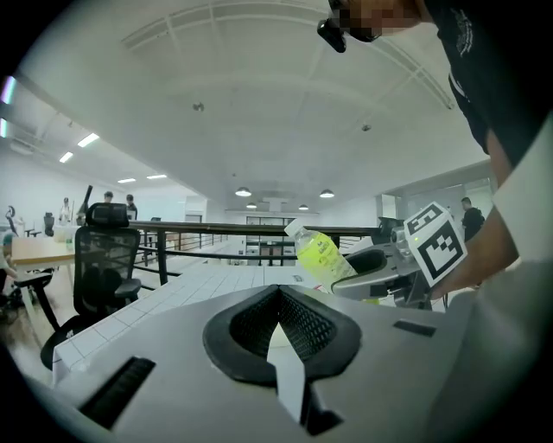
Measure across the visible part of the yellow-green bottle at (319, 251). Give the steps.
Real span ≈ 5.8 cm
Opposite edges: (302, 264), (333, 241)
Span in pixels = √((333 − 302)² + (264 − 241)²) = 39 px
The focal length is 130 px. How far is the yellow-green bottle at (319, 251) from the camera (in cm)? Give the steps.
Distance = focal length × real span / span in pixels = 130 × 5.8 / 39 = 19.3 cm
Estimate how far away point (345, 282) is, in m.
0.16
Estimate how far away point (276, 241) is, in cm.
825.1
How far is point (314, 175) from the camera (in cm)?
490.5
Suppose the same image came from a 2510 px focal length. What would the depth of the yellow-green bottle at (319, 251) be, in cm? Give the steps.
Distance = focal length × real span / span in pixels = 2510 × 5.8 / 39 = 373.3 cm
